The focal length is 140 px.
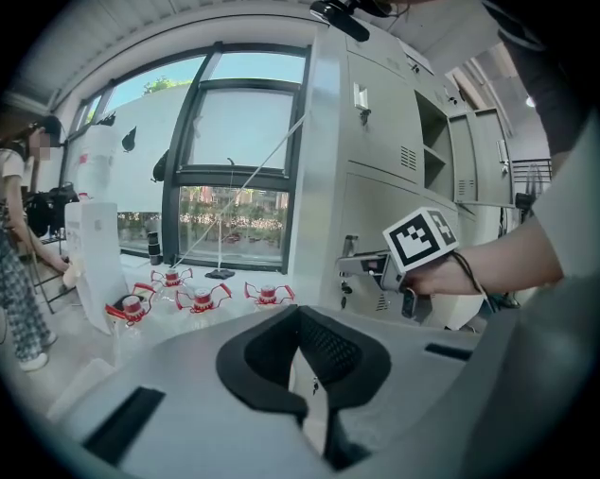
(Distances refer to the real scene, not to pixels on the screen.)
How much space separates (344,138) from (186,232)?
4.044ft

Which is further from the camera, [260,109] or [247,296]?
[260,109]

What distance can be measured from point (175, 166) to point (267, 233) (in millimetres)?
874

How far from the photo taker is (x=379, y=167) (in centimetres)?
32.2

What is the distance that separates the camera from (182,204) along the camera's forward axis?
3.021 feet

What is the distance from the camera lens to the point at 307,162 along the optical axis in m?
0.615

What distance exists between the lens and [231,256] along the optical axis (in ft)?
3.501

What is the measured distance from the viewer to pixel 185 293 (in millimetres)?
449

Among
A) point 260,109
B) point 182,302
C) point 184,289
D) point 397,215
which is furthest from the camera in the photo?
point 260,109

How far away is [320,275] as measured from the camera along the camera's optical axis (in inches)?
13.99

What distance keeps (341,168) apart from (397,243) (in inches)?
8.62

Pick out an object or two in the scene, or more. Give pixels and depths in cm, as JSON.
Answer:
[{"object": "locker", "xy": [375, 188], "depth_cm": 32.9}]

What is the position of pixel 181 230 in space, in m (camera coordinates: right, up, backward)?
(-0.958, 0.066, -0.958)

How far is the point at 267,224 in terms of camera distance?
42.16 inches

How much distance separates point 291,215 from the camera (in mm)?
993

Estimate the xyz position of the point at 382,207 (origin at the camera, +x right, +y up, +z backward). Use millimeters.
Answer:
(217, 84, -342)

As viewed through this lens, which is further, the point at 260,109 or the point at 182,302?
the point at 260,109

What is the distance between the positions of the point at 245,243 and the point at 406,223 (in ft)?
3.545
